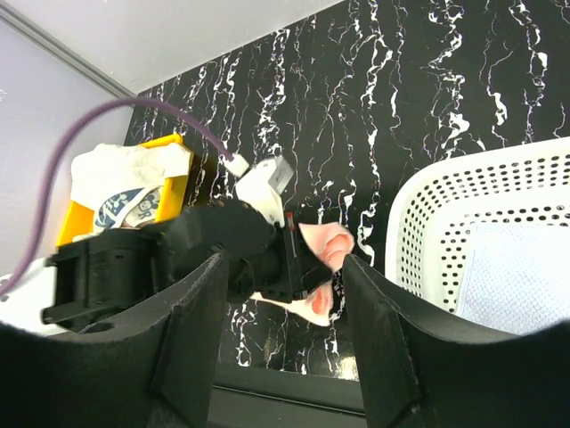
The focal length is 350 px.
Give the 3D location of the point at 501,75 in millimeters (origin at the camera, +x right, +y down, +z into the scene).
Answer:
(297, -198, 480)

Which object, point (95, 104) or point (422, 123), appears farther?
point (95, 104)

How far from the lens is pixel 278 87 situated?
0.71 meters

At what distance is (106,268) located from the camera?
271 millimetres

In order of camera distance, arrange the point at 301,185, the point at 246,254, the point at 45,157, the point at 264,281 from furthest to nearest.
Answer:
the point at 45,157 → the point at 301,185 → the point at 264,281 → the point at 246,254

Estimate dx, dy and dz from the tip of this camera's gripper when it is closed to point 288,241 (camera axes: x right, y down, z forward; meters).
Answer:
(0.001, 0.005, 0.219)

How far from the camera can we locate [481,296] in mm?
367

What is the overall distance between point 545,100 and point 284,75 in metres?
0.46

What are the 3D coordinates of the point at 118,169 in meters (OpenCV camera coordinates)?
(-0.362, -0.102, 0.739)

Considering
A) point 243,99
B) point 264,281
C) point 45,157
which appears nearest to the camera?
point 264,281

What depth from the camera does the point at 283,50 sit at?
0.75m

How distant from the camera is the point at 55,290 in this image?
0.27 metres

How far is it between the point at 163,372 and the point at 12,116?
97.7 cm

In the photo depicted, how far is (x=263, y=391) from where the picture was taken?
50.6cm

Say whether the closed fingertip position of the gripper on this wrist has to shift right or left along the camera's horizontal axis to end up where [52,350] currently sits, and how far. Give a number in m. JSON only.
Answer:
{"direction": "left", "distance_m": 0.028}

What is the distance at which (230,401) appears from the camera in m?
0.53

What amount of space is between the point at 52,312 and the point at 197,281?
21.3 cm

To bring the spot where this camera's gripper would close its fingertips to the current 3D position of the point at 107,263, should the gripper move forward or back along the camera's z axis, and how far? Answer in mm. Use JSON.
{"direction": "forward", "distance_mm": 125}

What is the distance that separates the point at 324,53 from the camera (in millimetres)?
679

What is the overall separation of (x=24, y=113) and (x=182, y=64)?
0.39 meters

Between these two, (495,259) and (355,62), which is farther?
(355,62)

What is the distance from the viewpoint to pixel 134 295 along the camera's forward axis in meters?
0.27

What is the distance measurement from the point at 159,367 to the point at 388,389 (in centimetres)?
5.4

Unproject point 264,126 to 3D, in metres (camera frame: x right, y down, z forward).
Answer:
(-0.047, -0.182, 0.695)

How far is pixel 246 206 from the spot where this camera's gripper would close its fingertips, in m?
0.15

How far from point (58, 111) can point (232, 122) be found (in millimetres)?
487

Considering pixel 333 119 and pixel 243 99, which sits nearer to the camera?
pixel 333 119
